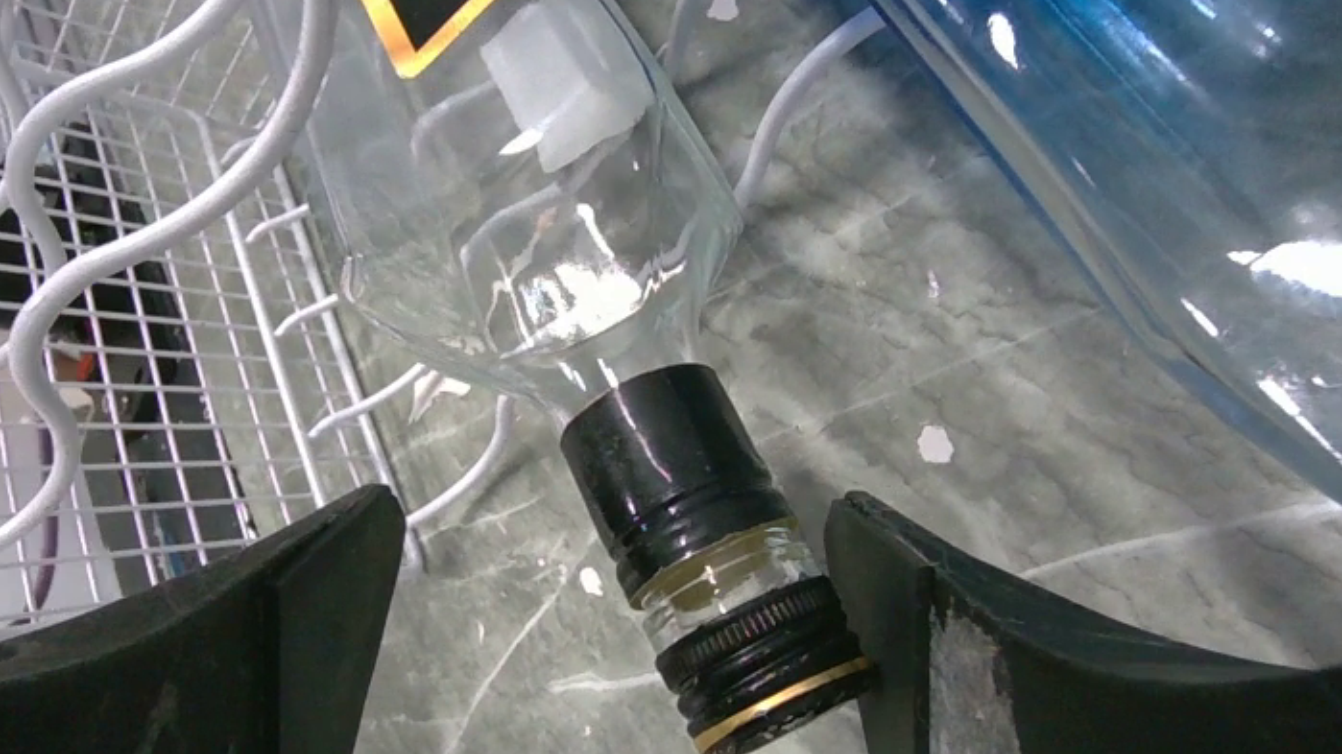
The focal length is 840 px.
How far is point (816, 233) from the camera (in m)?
0.176
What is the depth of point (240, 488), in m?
0.337
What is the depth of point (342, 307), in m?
0.290
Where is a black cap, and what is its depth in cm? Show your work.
Location: (667, 465)
Opposite edges: (620, 387), (704, 546)
Size in the image = √((704 − 620)² + (546 − 387)²) = 180 px
Actual size ≈ 2.8 cm
Depth = focal length × actual size / size in the image = 840 × 2.8 / 180 = 13.1 cm
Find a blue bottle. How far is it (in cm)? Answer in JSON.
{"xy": [1197, 87], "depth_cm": 13.3}
